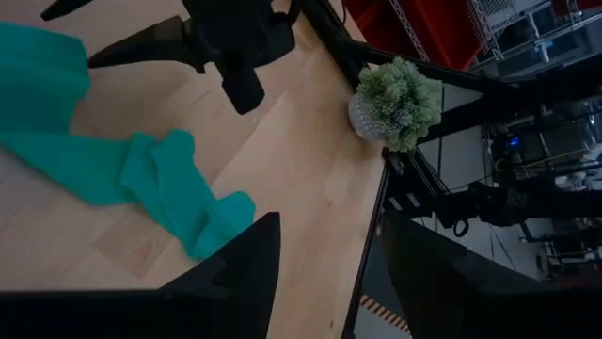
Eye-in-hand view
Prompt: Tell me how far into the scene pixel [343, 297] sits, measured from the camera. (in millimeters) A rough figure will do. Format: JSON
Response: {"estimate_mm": 402}

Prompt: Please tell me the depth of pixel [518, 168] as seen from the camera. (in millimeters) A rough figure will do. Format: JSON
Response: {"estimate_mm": 4962}

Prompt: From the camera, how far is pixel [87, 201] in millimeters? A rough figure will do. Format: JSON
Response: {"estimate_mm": 219}

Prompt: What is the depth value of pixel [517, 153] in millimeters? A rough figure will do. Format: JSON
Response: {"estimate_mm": 5185}

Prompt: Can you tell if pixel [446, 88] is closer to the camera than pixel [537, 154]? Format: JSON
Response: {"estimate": true}

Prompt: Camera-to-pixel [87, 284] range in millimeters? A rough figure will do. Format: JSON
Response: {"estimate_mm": 207}

